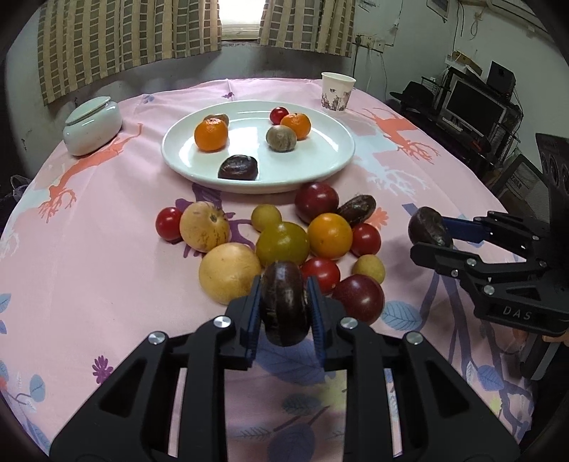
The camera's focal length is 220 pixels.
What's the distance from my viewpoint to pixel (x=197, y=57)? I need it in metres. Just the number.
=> 0.710
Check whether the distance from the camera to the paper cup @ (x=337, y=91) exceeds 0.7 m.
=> No
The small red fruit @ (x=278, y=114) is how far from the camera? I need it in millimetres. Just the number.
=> 323
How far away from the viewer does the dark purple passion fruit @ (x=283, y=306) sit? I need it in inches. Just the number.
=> 3.8
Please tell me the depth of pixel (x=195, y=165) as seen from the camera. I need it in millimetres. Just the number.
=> 243
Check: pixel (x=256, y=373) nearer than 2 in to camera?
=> No
